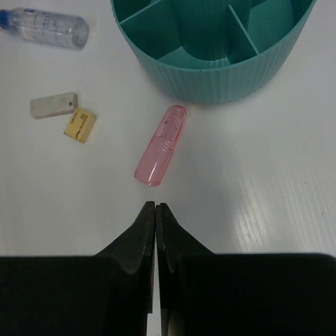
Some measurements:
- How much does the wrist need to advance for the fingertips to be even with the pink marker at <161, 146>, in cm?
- 11.5 centimeters.
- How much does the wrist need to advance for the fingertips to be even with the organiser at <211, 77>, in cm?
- 10.0 centimeters.
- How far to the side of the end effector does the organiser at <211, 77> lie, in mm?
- Right 41 millimeters.
